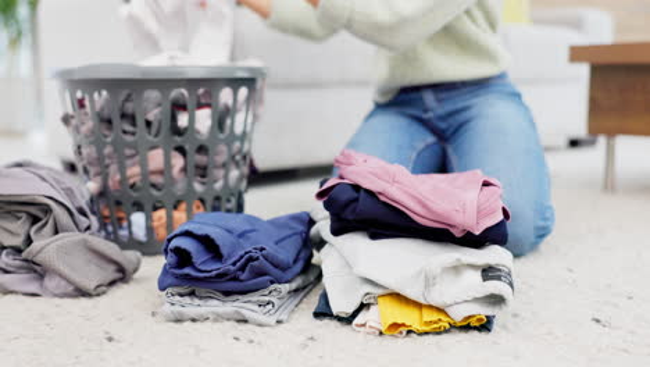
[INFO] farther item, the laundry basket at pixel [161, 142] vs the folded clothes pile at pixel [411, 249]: The laundry basket
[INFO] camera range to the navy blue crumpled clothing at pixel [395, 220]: 1.82 m
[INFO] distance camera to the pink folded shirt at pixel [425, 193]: 1.81 m
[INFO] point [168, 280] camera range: 1.82 m
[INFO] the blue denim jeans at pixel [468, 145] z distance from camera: 2.33 m
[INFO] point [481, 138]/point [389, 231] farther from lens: Point [481, 138]
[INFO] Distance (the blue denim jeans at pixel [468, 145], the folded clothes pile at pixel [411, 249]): 0.58 m
